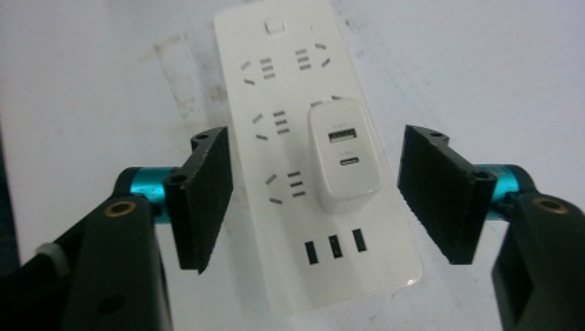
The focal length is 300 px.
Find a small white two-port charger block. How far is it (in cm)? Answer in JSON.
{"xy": [344, 155], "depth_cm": 13.0}
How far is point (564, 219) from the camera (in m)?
0.068
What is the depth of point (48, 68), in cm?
25.4
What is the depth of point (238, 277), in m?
0.190
